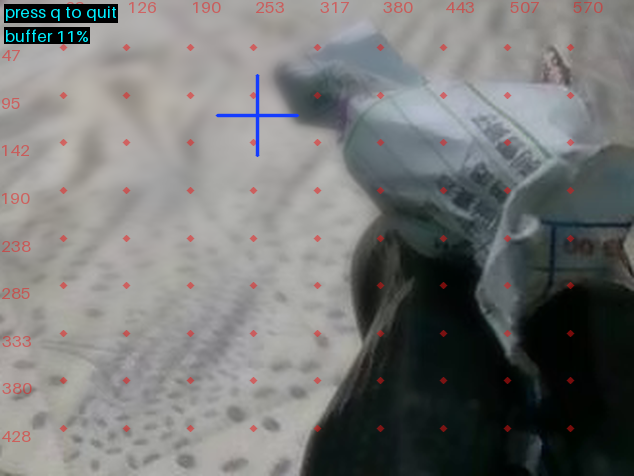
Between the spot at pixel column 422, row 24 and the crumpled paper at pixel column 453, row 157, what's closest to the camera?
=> crumpled paper at pixel column 453, row 157
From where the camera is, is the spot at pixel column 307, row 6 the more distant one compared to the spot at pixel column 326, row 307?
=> yes
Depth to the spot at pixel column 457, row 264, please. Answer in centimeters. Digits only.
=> 7.2
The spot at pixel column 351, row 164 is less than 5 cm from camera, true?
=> no
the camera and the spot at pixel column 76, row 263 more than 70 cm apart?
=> no
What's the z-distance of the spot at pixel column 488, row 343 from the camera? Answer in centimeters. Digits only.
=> 6.4
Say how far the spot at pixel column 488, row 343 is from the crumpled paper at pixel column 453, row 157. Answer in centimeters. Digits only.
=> 1.6
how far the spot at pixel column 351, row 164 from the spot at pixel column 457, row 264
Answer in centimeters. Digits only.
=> 1.4
